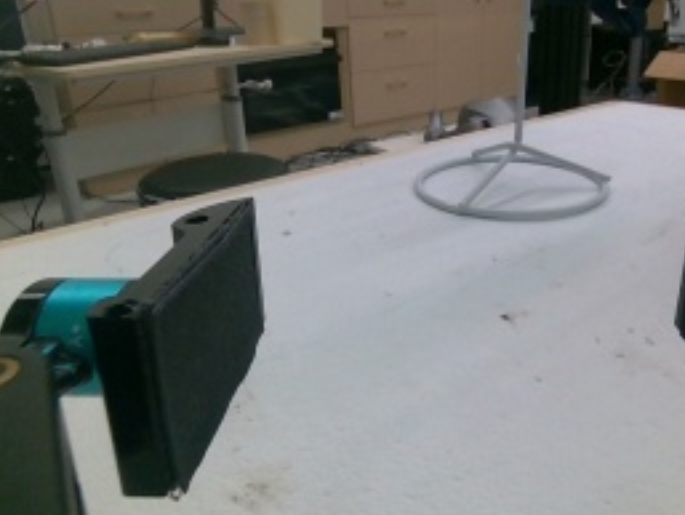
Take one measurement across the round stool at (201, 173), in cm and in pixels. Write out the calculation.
Actual size ≈ 30.4 cm
Edges: (136, 189), (276, 157)
Apparent size = √((276 - 136)² + (189 - 157)²) = 144 px
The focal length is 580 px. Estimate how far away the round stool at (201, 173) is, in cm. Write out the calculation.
Distance = focal length × actual size / apparent size = 580 × 30.4 / 144 = 122.4 cm
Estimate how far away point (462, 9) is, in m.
3.33
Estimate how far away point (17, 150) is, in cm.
226.6
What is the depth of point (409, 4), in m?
3.09
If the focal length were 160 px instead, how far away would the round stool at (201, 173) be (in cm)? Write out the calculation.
Distance = focal length × actual size / apparent size = 160 × 30.4 / 144 = 33.8 cm
